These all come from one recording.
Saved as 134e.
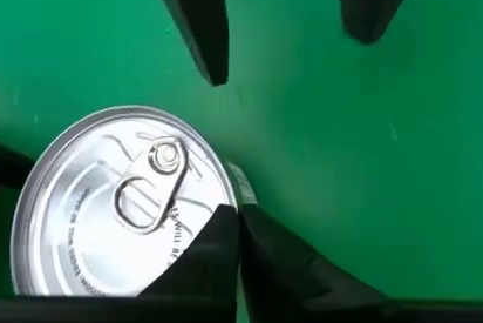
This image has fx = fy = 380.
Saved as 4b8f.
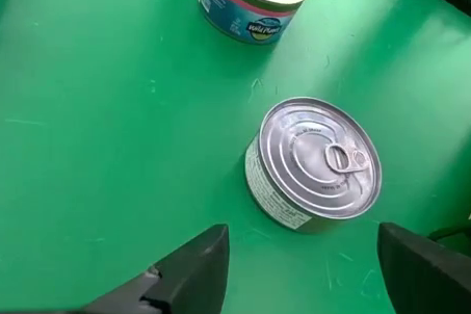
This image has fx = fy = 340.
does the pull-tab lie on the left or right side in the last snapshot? Right
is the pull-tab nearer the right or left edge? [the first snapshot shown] Left
